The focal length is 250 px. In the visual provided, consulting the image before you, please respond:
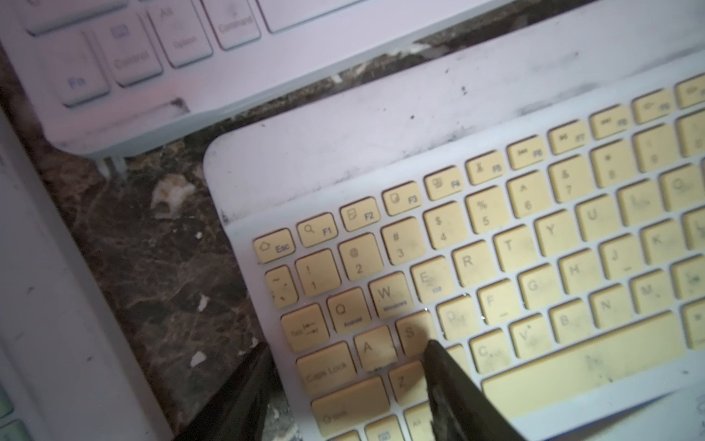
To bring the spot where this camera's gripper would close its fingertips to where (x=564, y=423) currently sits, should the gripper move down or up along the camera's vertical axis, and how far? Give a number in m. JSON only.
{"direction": "down", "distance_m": 0.028}

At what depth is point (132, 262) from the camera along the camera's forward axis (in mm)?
89

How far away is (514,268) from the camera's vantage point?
0.09 m

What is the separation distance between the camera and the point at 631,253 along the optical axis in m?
0.10

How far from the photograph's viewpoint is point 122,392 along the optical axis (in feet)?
0.29

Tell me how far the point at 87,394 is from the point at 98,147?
7.8 cm

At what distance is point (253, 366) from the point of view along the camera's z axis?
8.0 cm

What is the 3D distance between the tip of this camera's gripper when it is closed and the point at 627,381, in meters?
0.11

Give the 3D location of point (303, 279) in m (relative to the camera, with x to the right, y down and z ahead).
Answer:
(-0.015, 0.022, 0.088)

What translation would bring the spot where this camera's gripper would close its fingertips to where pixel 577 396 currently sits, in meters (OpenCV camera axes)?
(0.091, 0.017, 0.002)

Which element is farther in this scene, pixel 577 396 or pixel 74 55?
pixel 577 396

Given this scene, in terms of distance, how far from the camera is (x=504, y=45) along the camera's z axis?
93 mm

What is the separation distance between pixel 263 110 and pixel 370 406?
0.11 meters

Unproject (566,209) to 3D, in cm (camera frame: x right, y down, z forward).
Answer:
(8.2, -0.2, 9.2)

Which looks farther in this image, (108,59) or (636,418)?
(636,418)

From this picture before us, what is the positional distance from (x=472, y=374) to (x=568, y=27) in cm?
13.0

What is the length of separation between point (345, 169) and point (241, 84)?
46 millimetres

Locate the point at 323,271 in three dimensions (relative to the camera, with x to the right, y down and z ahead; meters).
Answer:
(-0.008, 0.019, 0.088)

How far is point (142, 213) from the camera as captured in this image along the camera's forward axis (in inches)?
3.49

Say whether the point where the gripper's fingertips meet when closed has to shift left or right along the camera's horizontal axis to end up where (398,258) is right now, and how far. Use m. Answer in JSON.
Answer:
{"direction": "right", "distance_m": 0.018}

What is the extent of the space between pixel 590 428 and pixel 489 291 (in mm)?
77

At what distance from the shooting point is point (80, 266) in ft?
0.28

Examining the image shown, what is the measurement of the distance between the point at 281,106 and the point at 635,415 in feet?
0.62

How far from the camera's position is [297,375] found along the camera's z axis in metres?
0.09
